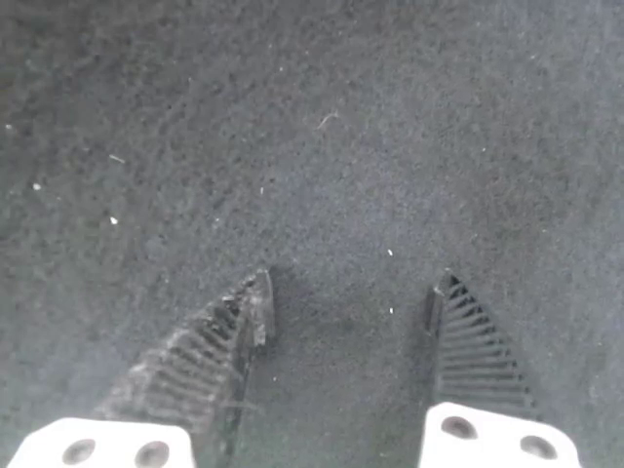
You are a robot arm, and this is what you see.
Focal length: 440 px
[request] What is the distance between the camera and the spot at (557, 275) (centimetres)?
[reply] 14.6 cm, roughly.
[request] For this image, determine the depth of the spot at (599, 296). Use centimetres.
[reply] I'd say 15.1 cm.
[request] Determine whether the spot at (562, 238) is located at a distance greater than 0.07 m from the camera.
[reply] yes
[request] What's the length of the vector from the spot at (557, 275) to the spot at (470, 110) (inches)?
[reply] I get 2.5 in.
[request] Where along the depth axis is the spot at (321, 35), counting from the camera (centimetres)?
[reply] About 12.0 cm.
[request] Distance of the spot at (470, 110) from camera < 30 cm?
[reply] yes
